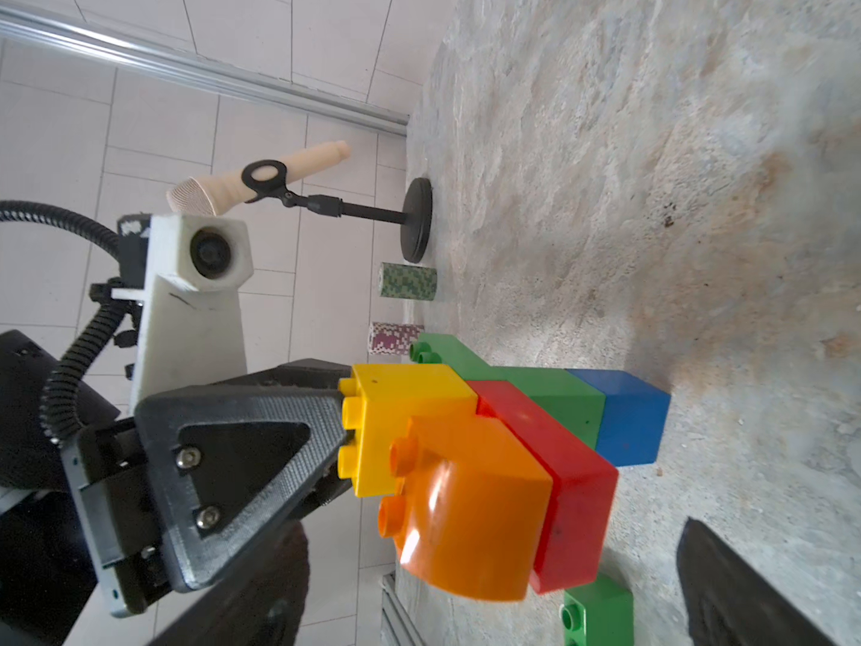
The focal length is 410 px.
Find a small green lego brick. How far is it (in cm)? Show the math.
Location: (599, 604)
Opposite edges: (561, 610), (632, 610)
Size in the image = 632 − 561 = 71 px
Real size ≈ 3.4 cm
Distance = focal length × real size / size in the image = 410 × 3.4 / 71 = 19.6 cm
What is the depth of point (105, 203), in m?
0.612
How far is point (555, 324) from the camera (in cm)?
27.9
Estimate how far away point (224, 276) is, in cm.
18.9
